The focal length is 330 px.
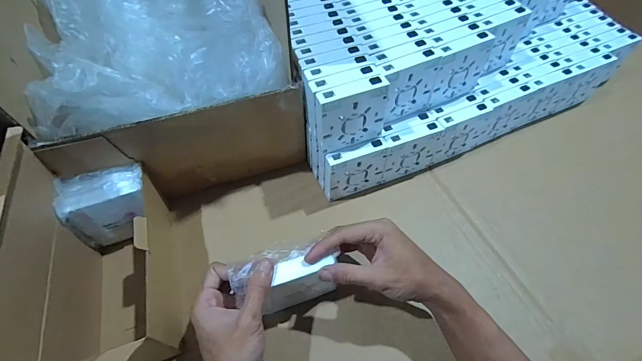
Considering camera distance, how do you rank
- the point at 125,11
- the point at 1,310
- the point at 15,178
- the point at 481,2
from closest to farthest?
the point at 1,310, the point at 15,178, the point at 125,11, the point at 481,2

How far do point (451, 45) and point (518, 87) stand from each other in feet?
0.51

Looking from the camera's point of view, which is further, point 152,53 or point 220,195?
point 220,195

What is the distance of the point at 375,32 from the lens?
439 millimetres

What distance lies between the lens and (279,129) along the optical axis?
1.503 feet

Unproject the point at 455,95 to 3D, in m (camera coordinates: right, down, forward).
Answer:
(0.197, -0.125, 0.487)

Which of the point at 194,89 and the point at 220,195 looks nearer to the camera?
the point at 194,89

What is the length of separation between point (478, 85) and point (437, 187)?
0.17 metres

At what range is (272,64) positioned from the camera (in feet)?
1.33

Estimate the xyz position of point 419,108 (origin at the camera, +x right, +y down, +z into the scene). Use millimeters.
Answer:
(140, -102, 474)

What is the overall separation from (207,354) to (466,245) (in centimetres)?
35.1

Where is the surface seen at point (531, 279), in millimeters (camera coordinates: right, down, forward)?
(270, 126, 425)

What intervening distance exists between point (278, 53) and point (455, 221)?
1.098 ft

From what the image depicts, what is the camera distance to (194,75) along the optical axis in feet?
1.24

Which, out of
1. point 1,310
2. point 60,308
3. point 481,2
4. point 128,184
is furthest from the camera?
point 481,2

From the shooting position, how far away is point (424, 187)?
0.52 meters

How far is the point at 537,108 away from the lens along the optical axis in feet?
1.81

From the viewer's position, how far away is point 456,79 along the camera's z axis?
0.46 meters

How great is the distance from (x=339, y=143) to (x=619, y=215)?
64.2 cm

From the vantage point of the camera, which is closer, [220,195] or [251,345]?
[251,345]

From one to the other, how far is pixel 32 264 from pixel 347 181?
35.5 cm

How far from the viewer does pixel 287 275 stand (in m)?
0.34

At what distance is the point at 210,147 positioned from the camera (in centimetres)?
45.1
